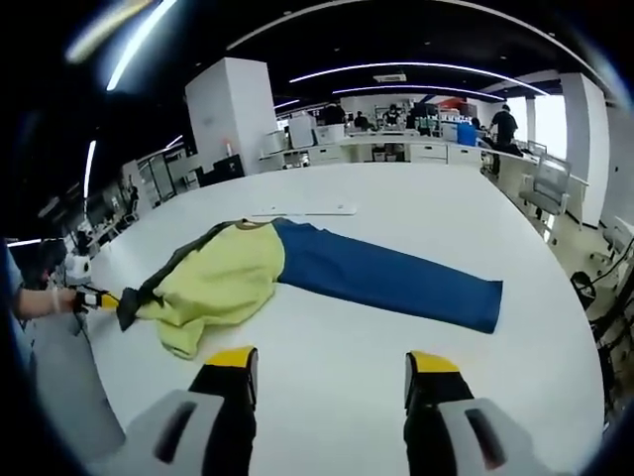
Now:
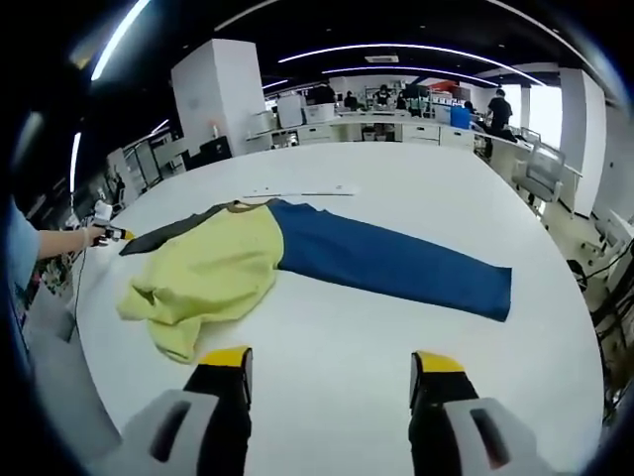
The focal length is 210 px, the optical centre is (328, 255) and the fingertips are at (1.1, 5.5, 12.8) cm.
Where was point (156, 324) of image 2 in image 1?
[164, 324]
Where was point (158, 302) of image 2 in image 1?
[167, 306]
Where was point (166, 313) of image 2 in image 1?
[174, 316]
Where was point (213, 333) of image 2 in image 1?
[215, 334]
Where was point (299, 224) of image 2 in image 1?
[301, 242]
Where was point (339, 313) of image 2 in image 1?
[331, 322]
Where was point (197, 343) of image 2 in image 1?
[200, 342]
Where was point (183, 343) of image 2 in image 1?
[188, 342]
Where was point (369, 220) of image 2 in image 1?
[367, 239]
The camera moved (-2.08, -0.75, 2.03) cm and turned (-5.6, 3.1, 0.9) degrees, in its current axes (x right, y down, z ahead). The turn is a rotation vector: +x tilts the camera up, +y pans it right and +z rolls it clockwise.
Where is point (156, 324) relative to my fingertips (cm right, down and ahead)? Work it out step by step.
Match in image 1: (164, 324)
Lens distortion: too large to triangulate
Estimated depth ~ 19.1 cm
Right of the camera ~ -22.3 cm
Down from the camera ~ 9.0 cm
Offset = (right, down, depth) - fingertips = (-22.3, 9.0, 19.1) - (1.1, 5.5, 12.8) = (-23.4, 3.5, 6.3) cm
Would the fingertips close on that exact spot? no
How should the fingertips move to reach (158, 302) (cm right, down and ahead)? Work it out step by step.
Match in image 1: (167, 306)
Lens distortion: too large to triangulate
Estimated depth ~ 20.8 cm
Right of the camera ~ -23.1 cm
Down from the camera ~ 6.5 cm
Offset = (right, down, depth) - fingertips = (-23.1, 6.5, 20.8) - (1.1, 5.5, 12.8) = (-24.2, 1.0, 8.0) cm
Would the fingertips close on that exact spot? no
